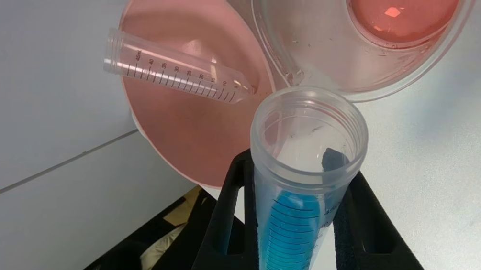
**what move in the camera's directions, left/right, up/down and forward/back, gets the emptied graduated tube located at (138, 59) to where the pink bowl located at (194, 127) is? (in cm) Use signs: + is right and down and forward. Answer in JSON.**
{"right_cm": 2.2, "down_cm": 3.8, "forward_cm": 7.2}

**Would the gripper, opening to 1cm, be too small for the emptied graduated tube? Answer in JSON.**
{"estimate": true}

